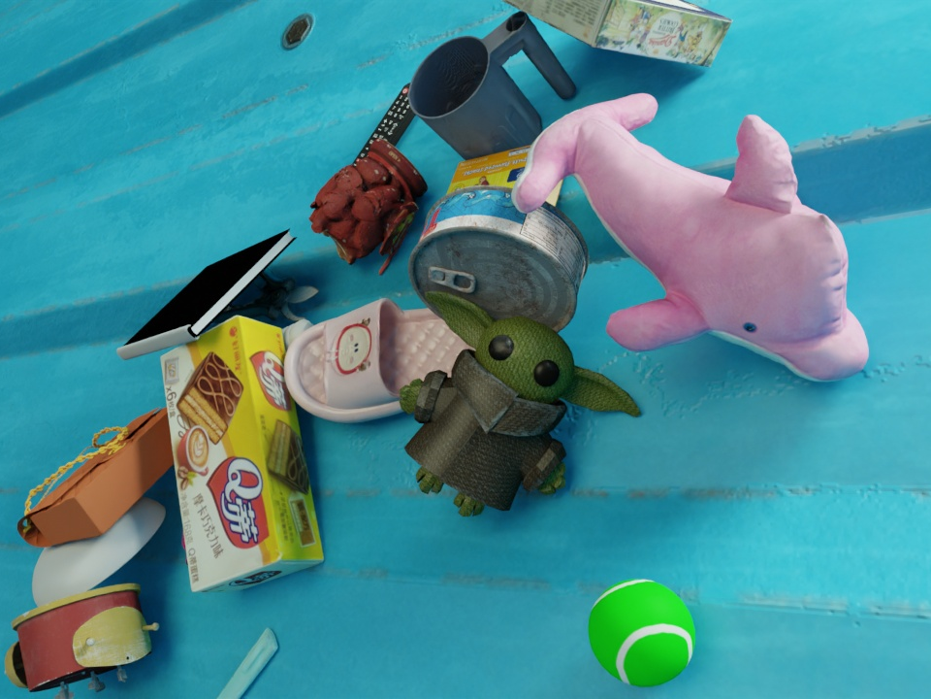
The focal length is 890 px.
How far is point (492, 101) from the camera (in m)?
0.755
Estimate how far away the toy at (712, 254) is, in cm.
58.3
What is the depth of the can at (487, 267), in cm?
67.7
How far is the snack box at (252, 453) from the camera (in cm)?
81.7
